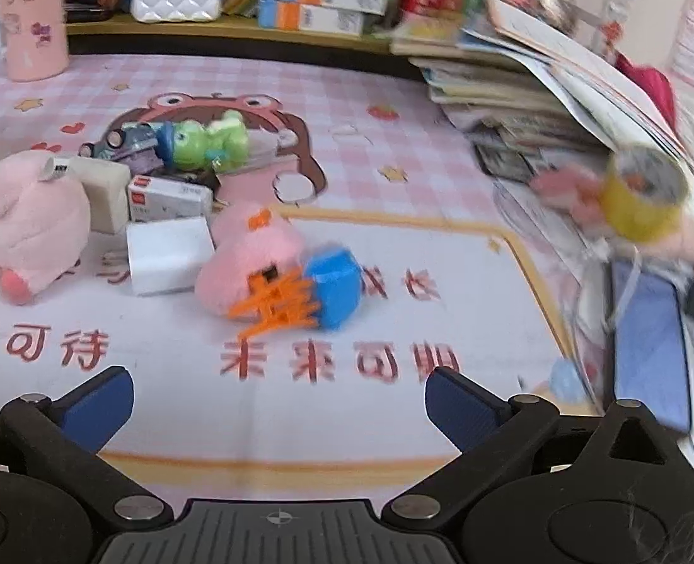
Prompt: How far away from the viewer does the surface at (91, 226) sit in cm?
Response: around 28.1 cm

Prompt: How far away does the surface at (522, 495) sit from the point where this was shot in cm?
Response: around 6.1 cm

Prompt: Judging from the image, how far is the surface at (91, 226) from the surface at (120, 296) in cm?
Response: around 6.7 cm

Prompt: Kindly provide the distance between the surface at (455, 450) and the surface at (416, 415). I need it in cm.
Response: around 2.8 cm

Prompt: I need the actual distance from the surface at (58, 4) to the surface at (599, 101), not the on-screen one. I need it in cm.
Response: around 61.7 cm

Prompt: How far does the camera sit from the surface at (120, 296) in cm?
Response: around 25.0 cm

